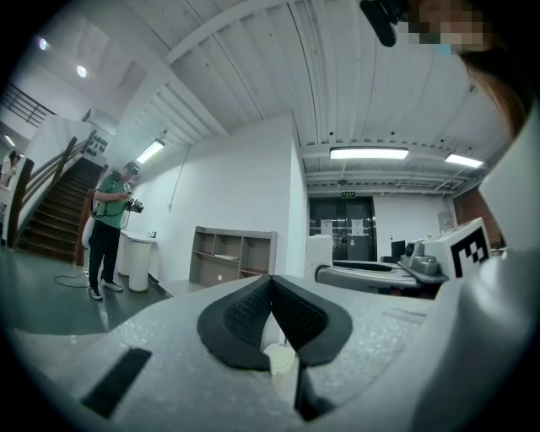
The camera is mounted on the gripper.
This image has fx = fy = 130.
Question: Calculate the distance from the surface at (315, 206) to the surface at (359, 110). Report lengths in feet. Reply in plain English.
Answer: The straight-line distance between the surface at (315, 206) and the surface at (359, 110) is 9 feet.

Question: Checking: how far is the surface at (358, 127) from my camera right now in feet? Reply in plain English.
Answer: From where the picture was taken, the surface at (358, 127) is about 5 feet away.

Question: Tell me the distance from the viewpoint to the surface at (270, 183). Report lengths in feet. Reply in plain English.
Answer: The surface at (270, 183) lies at roughly 4 feet from the camera.

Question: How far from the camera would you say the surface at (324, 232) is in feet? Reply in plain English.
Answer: The surface at (324, 232) sits 11 feet from the camera.

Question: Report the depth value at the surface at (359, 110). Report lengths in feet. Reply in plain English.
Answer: The distance between the lens and the surface at (359, 110) is 4 feet.

